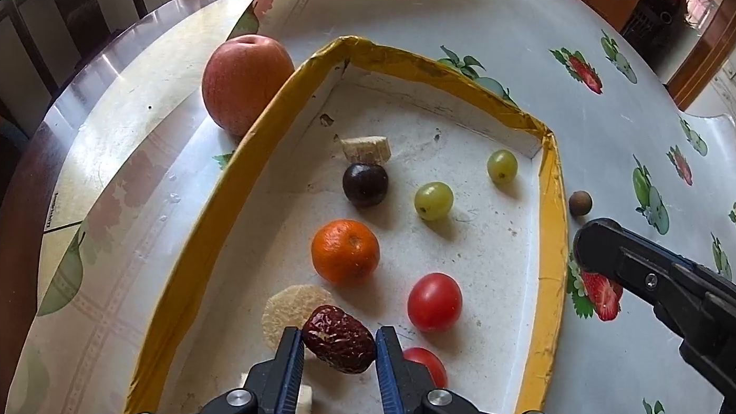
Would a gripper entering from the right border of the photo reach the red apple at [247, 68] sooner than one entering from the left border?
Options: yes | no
no
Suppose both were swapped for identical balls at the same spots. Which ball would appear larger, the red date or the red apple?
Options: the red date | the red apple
the red date
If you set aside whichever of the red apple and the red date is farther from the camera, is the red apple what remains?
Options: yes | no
no
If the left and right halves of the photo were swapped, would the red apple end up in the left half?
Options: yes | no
no
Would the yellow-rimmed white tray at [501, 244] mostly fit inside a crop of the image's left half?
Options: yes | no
no
